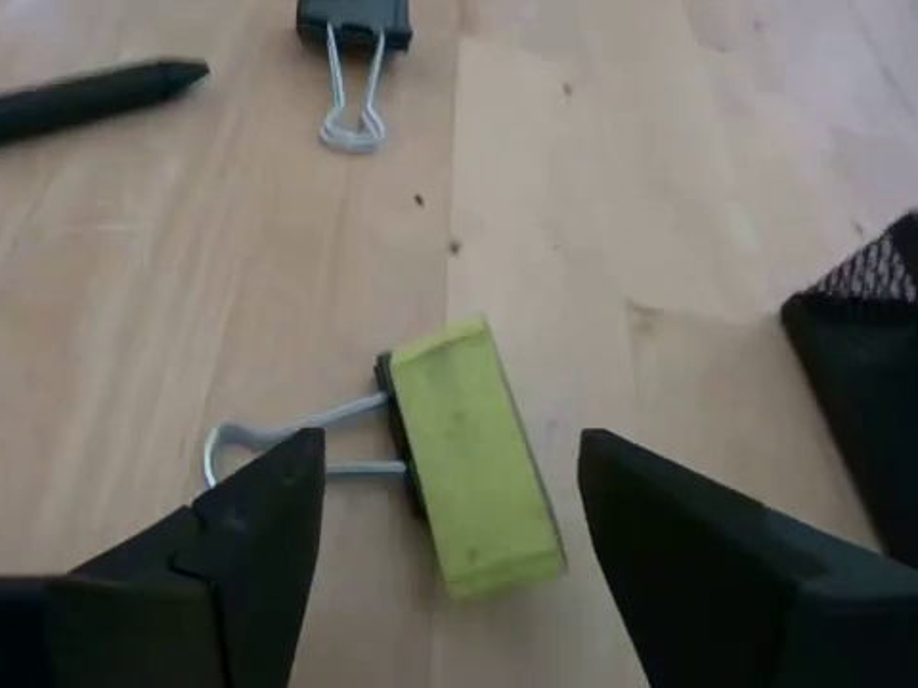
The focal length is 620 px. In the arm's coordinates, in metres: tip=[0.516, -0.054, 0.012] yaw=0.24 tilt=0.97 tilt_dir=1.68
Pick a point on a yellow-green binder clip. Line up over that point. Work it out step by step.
Yellow-green binder clip: pixel (471, 455)
Where the gripper would land: (451, 452)
Gap right in the picture ≈ 0.003 m
Gap up in the picture ≈ -0.002 m
Picture right, in the arm's axes = (cos(yaw), sin(yaw)) = (cos(0.24), sin(0.24)) = (0.971, 0.238)
Picture up, in the arm's axes = (-sin(yaw), cos(yaw)) = (-0.238, 0.971)
Move = gap right × picture right + gap up × picture up = 0.003 × (0.971, 0.238) + (-0.002) × (-0.238, 0.971) = (0.003, -0.001) m
Goal = tip + move = (0.516, -0.054) + (0.003, -0.001) = (0.519, -0.055) m
Length of the move = √(0.003² + (-0.001)²) = 0.003 m
Lined up to begin with (within 0.02 m)? 0.003 < 0.02, so yes
